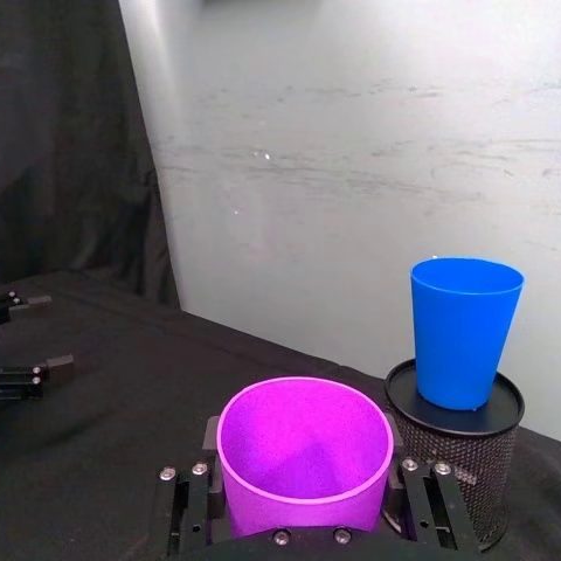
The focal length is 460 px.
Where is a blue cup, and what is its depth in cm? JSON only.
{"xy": [463, 297], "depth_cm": 24.9}
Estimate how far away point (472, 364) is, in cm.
26.6
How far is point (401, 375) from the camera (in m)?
0.324
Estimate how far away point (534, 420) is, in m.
0.704
